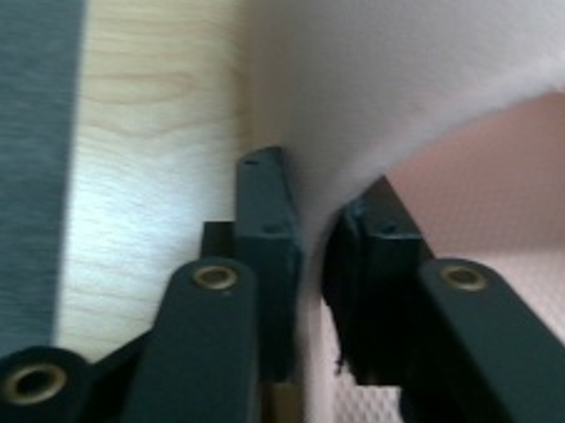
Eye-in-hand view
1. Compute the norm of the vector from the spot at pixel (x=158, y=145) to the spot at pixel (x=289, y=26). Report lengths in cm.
approximately 5.4 cm
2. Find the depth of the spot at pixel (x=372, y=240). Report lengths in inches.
approximately 3.1 in
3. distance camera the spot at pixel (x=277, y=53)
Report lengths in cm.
approximately 10.9 cm
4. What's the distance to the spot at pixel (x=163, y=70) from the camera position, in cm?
approximately 14.5 cm
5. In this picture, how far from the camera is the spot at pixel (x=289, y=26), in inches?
approximately 4.0 in
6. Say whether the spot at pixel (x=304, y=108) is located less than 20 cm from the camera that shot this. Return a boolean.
true
